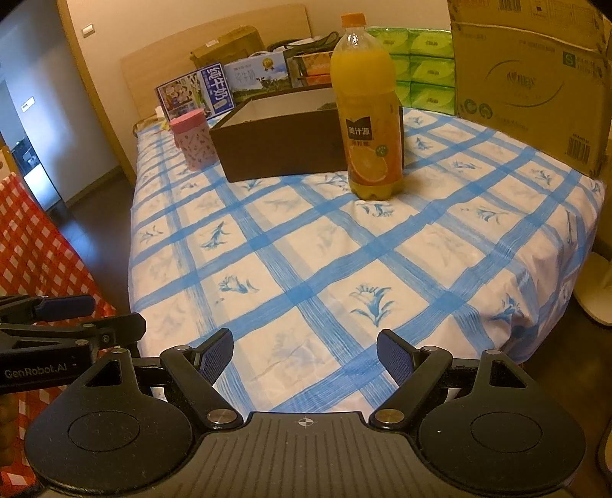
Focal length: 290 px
the spot at pixel 159,223 depth estimate: 497 mm.
deeper of the spot at pixel 307,118 and the spot at pixel 334,359: The spot at pixel 307,118.
nearest pick (the spot at pixel 380,272, the spot at pixel 331,134): The spot at pixel 380,272.
farther from camera (the spot at pixel 101,233 vs the spot at pixel 279,332): The spot at pixel 101,233.
d(the spot at pixel 380,272, the spot at pixel 279,332): 131 mm.
range the spot at pixel 101,233 to the spot at pixel 331,134: 2051 mm.
